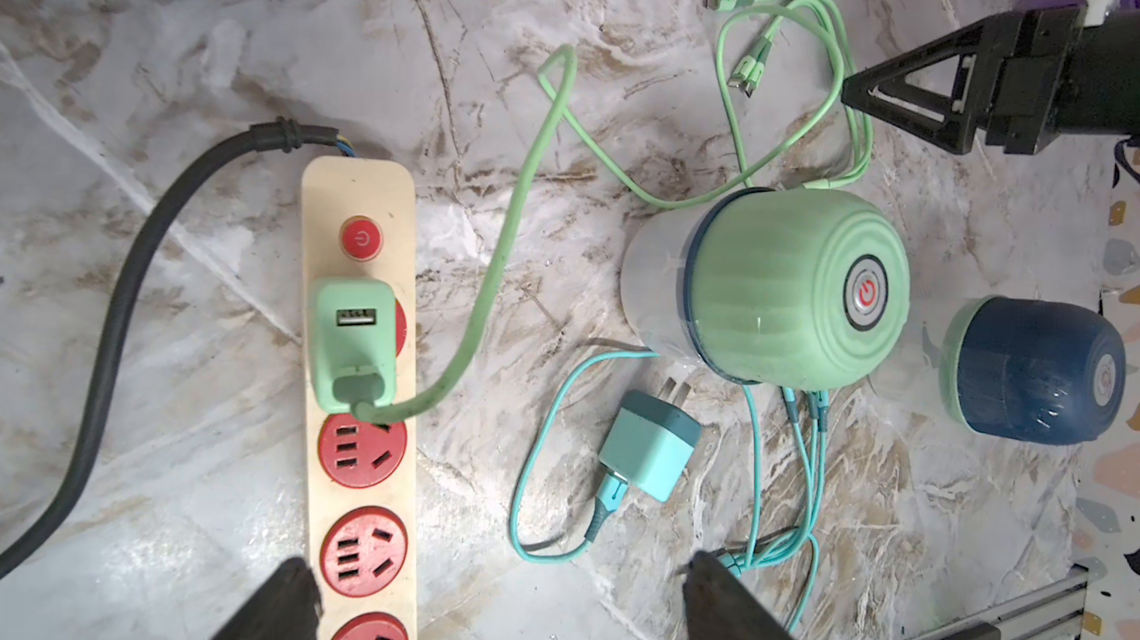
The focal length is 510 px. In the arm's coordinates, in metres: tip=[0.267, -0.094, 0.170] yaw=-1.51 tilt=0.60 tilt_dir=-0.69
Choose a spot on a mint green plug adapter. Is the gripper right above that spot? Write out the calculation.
Mint green plug adapter: at (351, 321)
Spot straight below the gripper: (357, 393)
Offset right in the picture ≈ -0.014 m
Offset up in the picture ≈ 0.039 m
Picture right, in the arm's axes = (cos(yaw), sin(yaw)) = (cos(-1.51), sin(-1.51)) = (0.061, -0.998)
Picture up, in the arm's axes = (-sin(yaw), cos(yaw)) = (0.998, 0.061)
Move = offset right × picture right + offset up × picture up = -0.014 × (0.061, -0.998) + 0.039 × (0.998, 0.061) = (0.038, 0.016) m
New position = tip + move = (0.267, -0.094) + (0.038, 0.016) = (0.305, -0.078) m
Length of the move = √(0.038² + 0.016²) = 0.041 m
Lined up (within 0.02 m)? 0.041 ≥ 0.02, so no
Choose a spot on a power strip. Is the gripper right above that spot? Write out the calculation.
Power strip: at (356, 196)
Spot straight below the gripper: (357, 393)
Offset right in the picture ≈ -0.004 m
Offset up in the picture ≈ 0.083 m
Picture right, in the arm's axes = (cos(yaw), sin(yaw)) = (cos(-1.51), sin(-1.51)) = (0.061, -0.998)
Picture up, in the arm's axes = (-sin(yaw), cos(yaw)) = (0.998, 0.061)
Move = offset right × picture right + offset up × picture up = -0.004 × (0.061, -0.998) + 0.083 × (0.998, 0.061) = (0.083, 0.009) m
New position = tip + move = (0.267, -0.094) + (0.083, 0.009) = (0.350, -0.085) m
Length of the move = √(0.083² + 0.009²) = 0.083 m
Lined up (within 0.02 m)? 0.083 ≥ 0.02, so no
